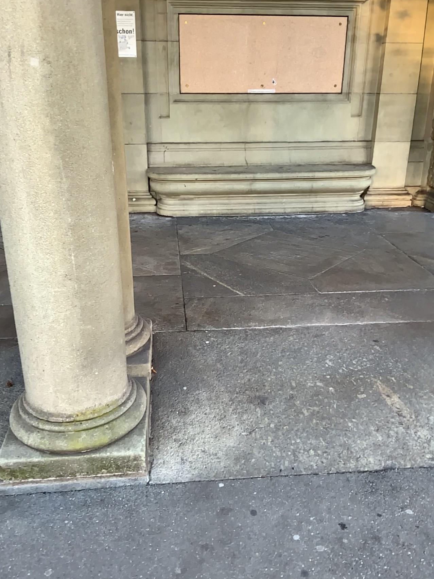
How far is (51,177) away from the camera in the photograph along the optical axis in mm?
1775

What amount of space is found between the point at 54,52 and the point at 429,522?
2.03 meters

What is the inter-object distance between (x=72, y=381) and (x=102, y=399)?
15cm

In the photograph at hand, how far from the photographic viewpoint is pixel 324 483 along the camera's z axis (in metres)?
2.11

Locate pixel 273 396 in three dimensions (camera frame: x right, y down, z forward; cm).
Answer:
(28, 53, 268)

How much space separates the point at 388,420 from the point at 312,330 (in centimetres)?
93

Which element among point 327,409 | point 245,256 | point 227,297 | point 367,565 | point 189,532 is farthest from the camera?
point 245,256

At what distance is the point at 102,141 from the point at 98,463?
1.23 meters

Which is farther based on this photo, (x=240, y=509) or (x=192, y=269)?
(x=192, y=269)

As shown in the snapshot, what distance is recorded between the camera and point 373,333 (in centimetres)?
329

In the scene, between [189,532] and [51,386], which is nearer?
[189,532]

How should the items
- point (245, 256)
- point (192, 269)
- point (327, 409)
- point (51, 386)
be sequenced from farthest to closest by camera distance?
point (245, 256) → point (192, 269) → point (327, 409) → point (51, 386)

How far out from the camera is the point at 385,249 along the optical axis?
188 inches

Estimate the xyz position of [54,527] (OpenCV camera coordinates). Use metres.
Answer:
(-0.58, 0.85, 1.92)

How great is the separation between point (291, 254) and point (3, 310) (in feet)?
7.81

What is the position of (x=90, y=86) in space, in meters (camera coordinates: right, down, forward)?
(-0.41, -0.66, 1.76)

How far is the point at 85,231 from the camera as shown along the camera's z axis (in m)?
1.90

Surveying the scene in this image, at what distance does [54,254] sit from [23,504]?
0.95m

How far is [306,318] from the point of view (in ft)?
11.5

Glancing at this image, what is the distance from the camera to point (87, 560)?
179 centimetres

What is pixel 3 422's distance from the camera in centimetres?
252

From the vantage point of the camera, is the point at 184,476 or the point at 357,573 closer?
the point at 357,573

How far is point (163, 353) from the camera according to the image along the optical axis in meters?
3.06
